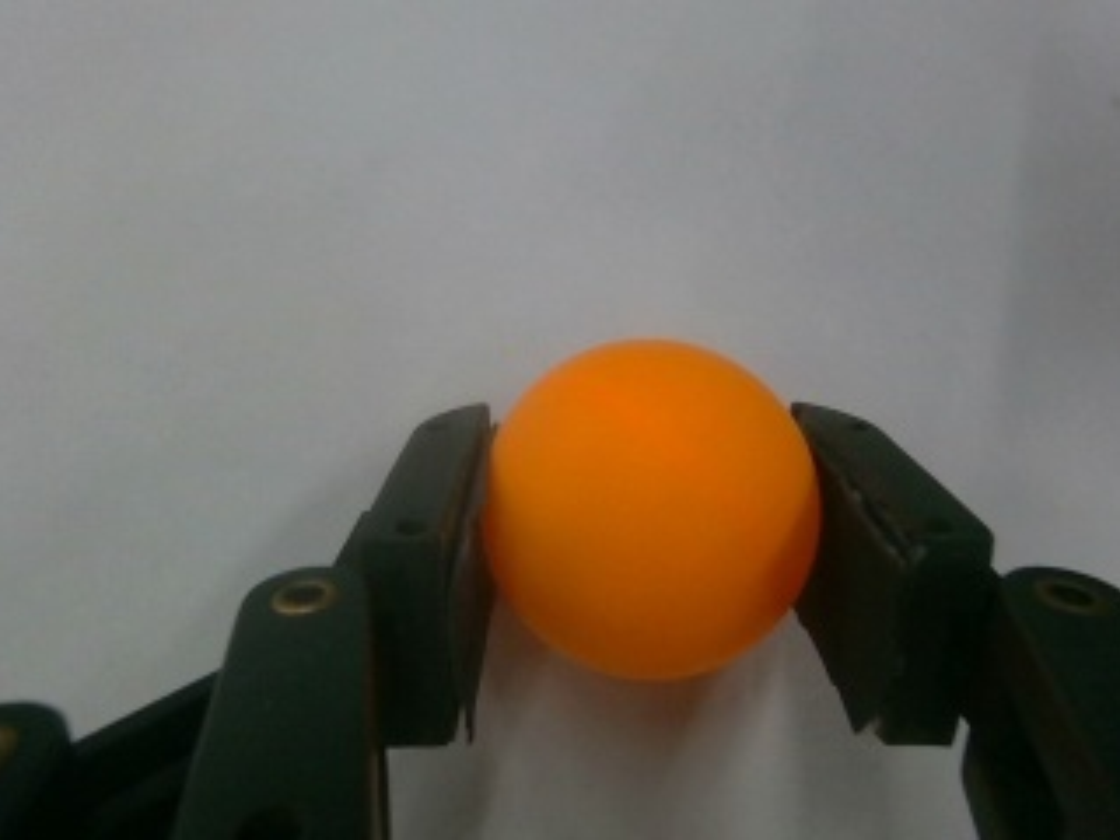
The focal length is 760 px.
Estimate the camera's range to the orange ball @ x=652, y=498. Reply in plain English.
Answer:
Measured from the camera, the orange ball @ x=652, y=498 is 0.067 m away.
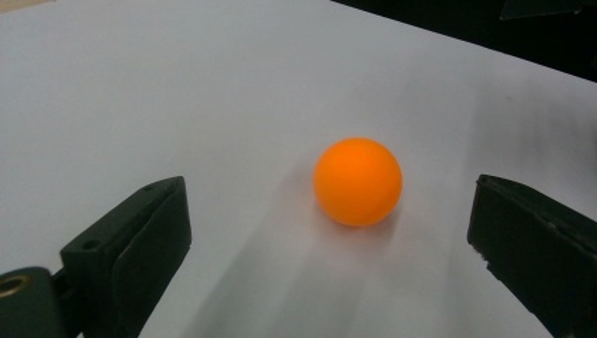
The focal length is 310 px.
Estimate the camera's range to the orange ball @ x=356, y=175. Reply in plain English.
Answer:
Measured from the camera, the orange ball @ x=356, y=175 is 0.124 m away.
